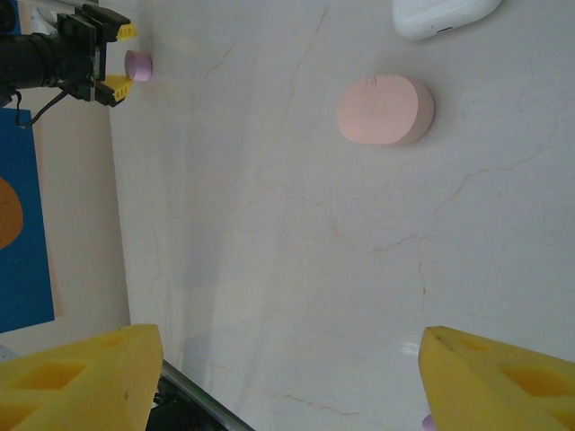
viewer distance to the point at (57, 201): 70 centimetres
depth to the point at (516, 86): 18 centimetres
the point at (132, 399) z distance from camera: 8 centimetres
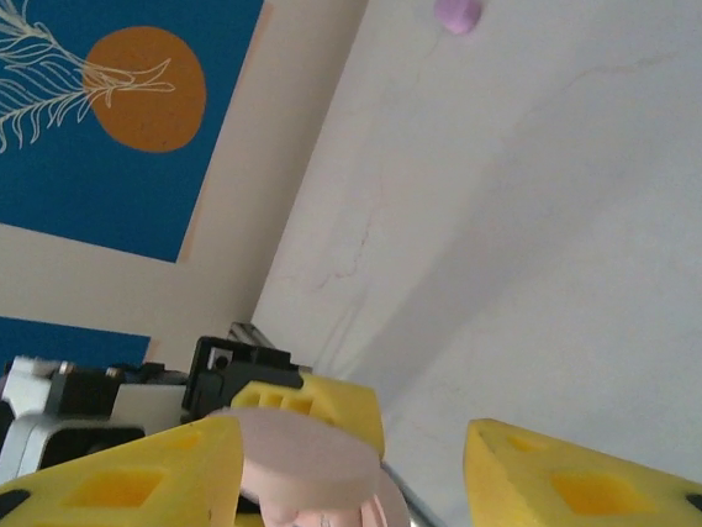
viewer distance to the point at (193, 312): 78 centimetres
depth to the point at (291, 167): 79 centimetres
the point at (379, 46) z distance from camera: 67 centimetres
